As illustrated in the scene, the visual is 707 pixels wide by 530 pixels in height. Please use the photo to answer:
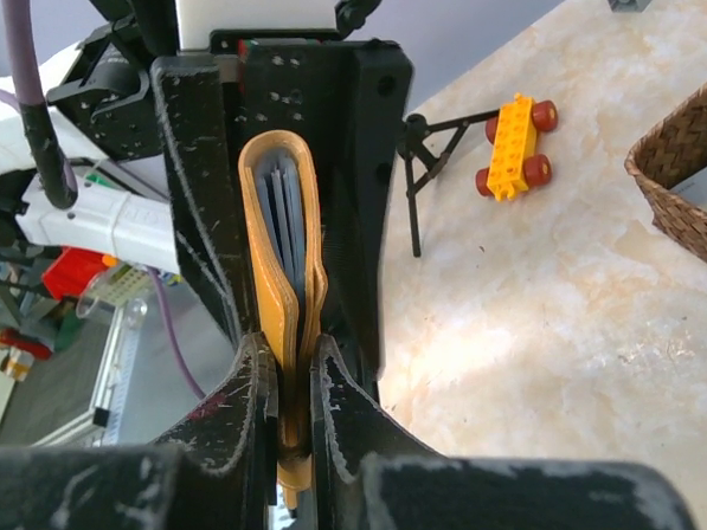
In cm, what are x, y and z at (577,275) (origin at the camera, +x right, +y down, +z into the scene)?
(17.3, 0.8, 41.4)

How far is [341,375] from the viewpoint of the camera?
10.8cm

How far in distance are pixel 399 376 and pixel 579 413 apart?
160mm

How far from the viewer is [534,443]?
0.371 m

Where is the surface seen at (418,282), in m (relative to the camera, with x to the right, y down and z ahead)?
(0.063, 0.017, 0.517)

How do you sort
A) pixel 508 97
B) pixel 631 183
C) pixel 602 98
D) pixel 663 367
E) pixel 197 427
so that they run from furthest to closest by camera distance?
pixel 508 97 → pixel 602 98 → pixel 631 183 → pixel 663 367 → pixel 197 427

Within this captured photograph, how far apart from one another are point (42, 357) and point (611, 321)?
401.2 centimetres

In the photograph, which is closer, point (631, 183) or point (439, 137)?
point (631, 183)

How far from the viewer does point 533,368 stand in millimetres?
398

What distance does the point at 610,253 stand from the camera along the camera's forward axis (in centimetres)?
40.5

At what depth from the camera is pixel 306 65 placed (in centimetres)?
17.8

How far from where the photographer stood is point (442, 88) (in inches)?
28.03

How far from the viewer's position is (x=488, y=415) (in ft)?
1.319

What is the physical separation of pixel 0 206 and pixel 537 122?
19.17 inches

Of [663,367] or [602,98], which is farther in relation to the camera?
[602,98]

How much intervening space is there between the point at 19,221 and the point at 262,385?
43.4 cm

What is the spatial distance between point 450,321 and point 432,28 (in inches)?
15.36

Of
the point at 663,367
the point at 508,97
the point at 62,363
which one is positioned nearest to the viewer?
the point at 663,367

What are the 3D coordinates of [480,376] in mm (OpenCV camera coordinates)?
(102, 91, 424)

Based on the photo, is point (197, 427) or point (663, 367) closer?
point (197, 427)

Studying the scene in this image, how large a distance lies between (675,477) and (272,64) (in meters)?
0.320

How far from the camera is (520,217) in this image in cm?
47.7

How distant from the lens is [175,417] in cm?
67.0
